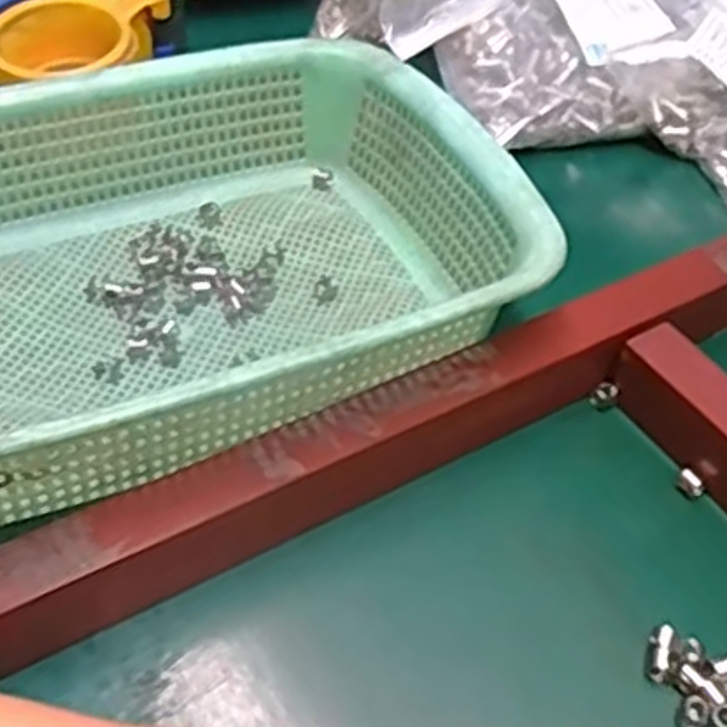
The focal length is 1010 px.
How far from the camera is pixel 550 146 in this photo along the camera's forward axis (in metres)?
0.602

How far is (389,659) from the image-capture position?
1.237ft

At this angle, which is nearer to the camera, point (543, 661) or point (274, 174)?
point (543, 661)

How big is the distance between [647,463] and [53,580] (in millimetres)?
250

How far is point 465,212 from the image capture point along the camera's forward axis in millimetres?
480

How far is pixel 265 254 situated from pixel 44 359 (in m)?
0.120

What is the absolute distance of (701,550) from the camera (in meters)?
0.417

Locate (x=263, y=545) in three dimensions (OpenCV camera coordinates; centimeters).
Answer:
(-3.9, 7.0, 40.1)

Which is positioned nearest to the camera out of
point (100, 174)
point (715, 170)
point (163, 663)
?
point (163, 663)

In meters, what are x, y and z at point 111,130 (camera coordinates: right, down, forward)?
(-0.126, -0.117, 0.502)

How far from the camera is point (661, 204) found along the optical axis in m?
0.606

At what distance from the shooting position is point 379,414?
1.327 ft

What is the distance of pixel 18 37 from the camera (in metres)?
0.591

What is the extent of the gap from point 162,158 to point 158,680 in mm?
272

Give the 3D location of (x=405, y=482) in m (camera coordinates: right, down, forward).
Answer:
(0.018, 0.049, 0.427)

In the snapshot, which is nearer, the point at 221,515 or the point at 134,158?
the point at 221,515

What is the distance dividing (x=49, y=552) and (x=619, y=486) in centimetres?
23.3

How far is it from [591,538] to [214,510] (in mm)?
156

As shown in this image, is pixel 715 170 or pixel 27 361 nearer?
pixel 27 361

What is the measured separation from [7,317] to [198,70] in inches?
6.07

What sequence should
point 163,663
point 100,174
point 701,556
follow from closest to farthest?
point 163,663 < point 701,556 < point 100,174

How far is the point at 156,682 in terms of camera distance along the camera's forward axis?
0.362 m

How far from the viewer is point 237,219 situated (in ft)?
1.730
